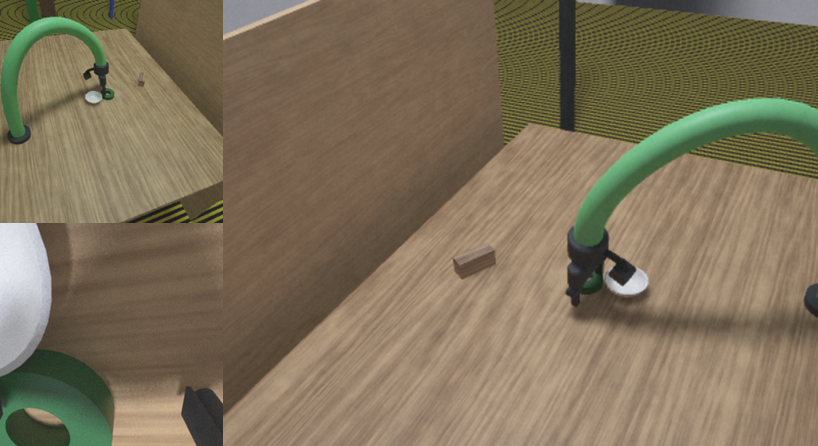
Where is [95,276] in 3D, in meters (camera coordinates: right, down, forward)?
(-0.006, -0.023, 0.094)

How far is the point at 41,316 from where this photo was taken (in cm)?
7.5

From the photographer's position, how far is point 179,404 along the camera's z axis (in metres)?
0.119

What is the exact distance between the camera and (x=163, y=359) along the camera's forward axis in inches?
4.28

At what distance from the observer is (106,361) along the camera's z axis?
0.112m

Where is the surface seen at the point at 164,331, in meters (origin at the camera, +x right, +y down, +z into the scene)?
(0.022, -0.001, 0.103)

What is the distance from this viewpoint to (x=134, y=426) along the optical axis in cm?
12.9

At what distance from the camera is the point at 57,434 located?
0.129 meters

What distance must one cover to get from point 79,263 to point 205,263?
46 millimetres

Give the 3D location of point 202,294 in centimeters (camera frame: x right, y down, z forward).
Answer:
(3.4, -1.5, 9.5)

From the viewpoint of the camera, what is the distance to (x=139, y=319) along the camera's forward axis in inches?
3.98

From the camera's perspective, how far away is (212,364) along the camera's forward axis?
0.108m

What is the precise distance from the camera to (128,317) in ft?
0.331
